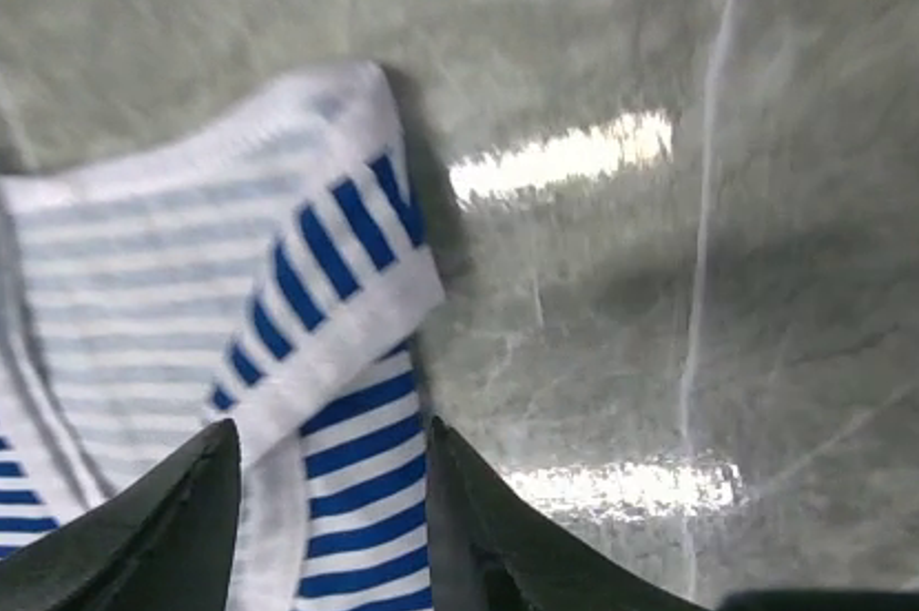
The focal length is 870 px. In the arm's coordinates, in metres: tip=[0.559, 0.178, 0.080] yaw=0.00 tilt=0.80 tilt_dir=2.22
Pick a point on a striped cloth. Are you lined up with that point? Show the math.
Striped cloth: pixel (94, 311)
Spot straight below the gripper: (470, 361)
Offset right in the image ≈ -0.117 m
Offset up in the image ≈ -0.002 m
Image right, in the arm's axes = (cos(yaw), sin(yaw)) = (cos(0.00), sin(0.00)) = (1.000, 0.000)
Image up, in the arm's axes = (-sin(yaw), cos(yaw)) = (0.000, 1.000)
Move = offset right × image right + offset up × image up = -0.117 × (1.000, 0.000) + (-0.002) × (0.000, 1.000) = (-0.117, -0.002) m
New position = tip + move = (0.559, 0.178) + (-0.117, -0.002) = (0.442, 0.176) m
Distance to move = √((-0.117)² + (-0.002)²) = 0.117 m
Lined up (within 0.02 m)? 0.117 ≥ 0.02, so no
